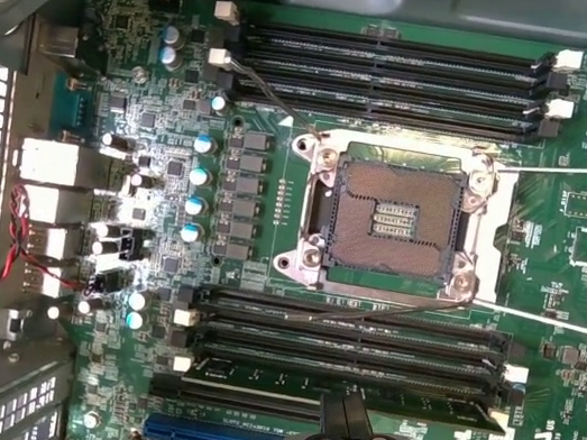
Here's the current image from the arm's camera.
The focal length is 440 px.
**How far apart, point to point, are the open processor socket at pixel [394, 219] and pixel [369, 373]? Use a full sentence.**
The straight-line distance between the open processor socket at pixel [394, 219] and pixel [369, 373] is 74 mm.

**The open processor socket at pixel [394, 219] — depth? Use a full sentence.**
The depth of the open processor socket at pixel [394, 219] is 206 mm.

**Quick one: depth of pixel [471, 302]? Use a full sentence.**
The camera is separated from pixel [471, 302] by 198 mm.

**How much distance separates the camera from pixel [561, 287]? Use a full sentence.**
Along the camera's viewing axis, pixel [561, 287] is 199 mm out.

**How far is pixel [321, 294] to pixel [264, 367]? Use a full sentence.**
The real-world distance between pixel [321, 294] and pixel [264, 367] is approximately 43 mm.

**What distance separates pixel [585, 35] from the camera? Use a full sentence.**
From where the picture was taken, pixel [585, 35] is about 190 mm away.

